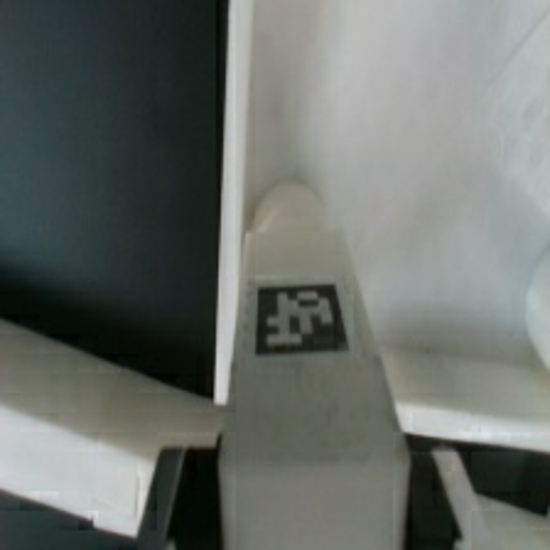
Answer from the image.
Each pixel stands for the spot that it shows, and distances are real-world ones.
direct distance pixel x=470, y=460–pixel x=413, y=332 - 2 inches.
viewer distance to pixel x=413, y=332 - 6 inches.
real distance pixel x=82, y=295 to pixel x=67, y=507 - 2 inches.
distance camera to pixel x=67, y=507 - 6 inches.
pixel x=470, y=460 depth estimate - 7 inches.
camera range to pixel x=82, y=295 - 6 inches.
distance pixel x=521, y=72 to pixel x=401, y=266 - 2 inches.
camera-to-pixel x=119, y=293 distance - 6 inches.
